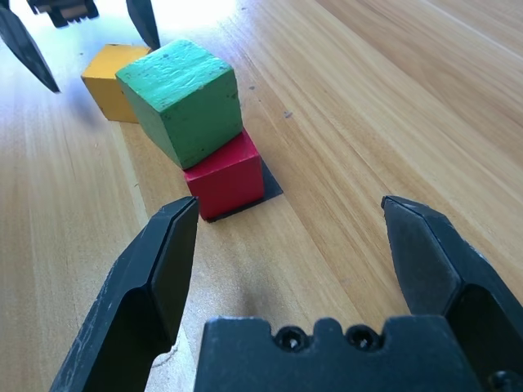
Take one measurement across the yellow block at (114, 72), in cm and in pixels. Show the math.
Physical size ~ 5.4 cm
Endpoints: (106, 117), (119, 45)
Apparent size = sqrt((119 - 106)**2 + (117 - 45)**2) = 73 px
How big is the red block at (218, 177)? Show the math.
Physical size ~ 3.9 cm
Endpoints: (190, 190), (261, 159)
Apparent size = sqrt((261 - 190)**2 + (190 - 159)**2) = 77 px
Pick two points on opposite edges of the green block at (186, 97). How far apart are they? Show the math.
Physical size ~ 5.4 cm
Endpoints: (161, 48), (214, 150)
Apparent size = sqrt((214 - 161)**2 + (150 - 48)**2) = 115 px
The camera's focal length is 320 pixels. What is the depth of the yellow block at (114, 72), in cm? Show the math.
Distance = focal length * physical size / apparent size = 320 * 5.4 / 73 = 23.7 cm
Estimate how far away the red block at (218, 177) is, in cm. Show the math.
Distance = focal length * physical size / apparent size = 320 * 3.9 / 77 = 16.2 cm
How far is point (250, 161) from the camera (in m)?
0.17
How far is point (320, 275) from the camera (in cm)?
16.4
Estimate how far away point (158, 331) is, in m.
0.09
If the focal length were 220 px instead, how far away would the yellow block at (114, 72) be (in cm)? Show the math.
Distance = focal length * physical size / apparent size = 220 * 5.4 / 73 = 16.3 cm
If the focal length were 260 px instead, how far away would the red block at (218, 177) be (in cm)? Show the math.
Distance = focal length * physical size / apparent size = 260 * 3.9 / 77 = 13.2 cm
